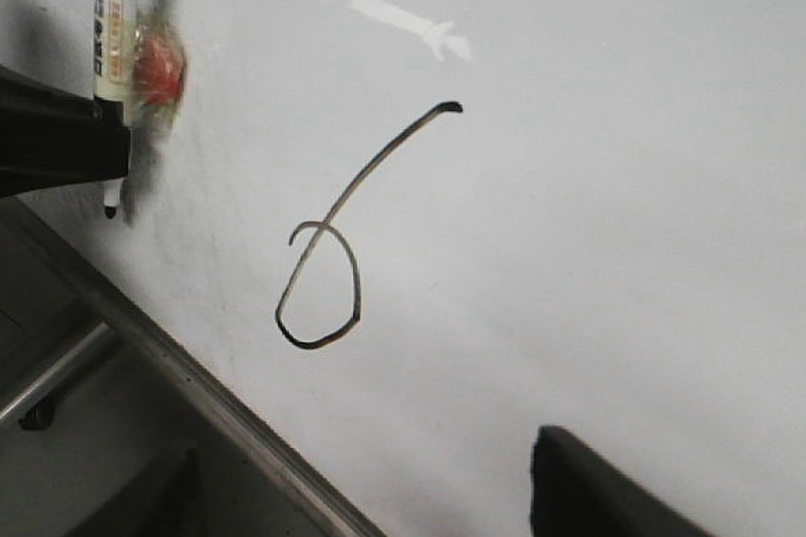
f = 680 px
1. Give me the fingertip distance to the whiteboard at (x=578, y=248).
about 10.7 centimetres
2. What left-right shift would put the TCP in line with the marker?
9.7 centimetres left
3. How far from the camera would you say the marker is?
about 27.4 centimetres
